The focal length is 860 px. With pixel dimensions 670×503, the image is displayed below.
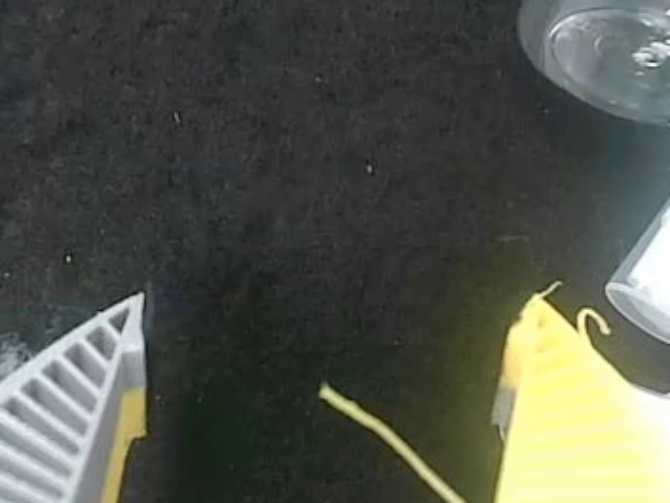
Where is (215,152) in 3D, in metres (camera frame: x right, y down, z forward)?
(-0.021, -0.017, 0.147)

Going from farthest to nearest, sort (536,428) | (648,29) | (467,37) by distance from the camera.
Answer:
(467,37) > (648,29) > (536,428)

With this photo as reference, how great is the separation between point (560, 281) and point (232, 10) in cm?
7.5

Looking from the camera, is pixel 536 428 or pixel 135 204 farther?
pixel 135 204

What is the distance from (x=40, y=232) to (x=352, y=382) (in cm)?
5.8

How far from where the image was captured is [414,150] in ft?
0.507

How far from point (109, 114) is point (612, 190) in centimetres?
9.0

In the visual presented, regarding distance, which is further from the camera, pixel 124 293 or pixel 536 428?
pixel 124 293

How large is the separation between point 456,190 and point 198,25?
0.054 metres

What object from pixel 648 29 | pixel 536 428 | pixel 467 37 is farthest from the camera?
pixel 467 37

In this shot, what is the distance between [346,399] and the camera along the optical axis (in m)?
0.147

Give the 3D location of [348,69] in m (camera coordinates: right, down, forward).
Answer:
(0.002, -0.033, 0.154)

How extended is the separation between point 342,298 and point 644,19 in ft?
0.209

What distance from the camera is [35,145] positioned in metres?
0.141

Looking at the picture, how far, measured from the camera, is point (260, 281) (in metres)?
0.147

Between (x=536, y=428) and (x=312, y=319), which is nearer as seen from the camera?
(x=536, y=428)

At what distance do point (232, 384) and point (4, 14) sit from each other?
7.4 cm

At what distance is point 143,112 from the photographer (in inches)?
5.73

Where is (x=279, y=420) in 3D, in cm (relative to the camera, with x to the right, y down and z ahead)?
(-0.9, 2.8, 14.5)

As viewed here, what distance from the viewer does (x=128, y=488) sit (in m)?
0.139

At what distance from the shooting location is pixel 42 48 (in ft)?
0.470

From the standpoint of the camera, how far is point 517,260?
0.512 ft

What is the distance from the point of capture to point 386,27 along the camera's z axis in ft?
0.512
